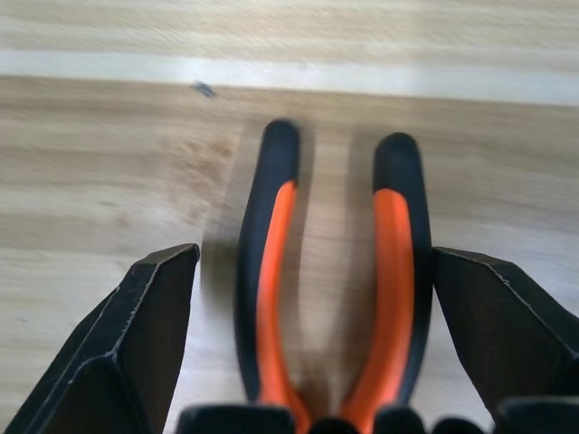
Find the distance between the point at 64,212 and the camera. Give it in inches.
About 4.5 in.
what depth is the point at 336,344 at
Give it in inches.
About 4.2 in.
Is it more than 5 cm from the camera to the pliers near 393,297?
Yes.
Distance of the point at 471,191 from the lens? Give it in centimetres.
About 11.2 cm.
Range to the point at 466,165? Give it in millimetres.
About 113 mm.
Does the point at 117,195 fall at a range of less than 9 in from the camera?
Yes.
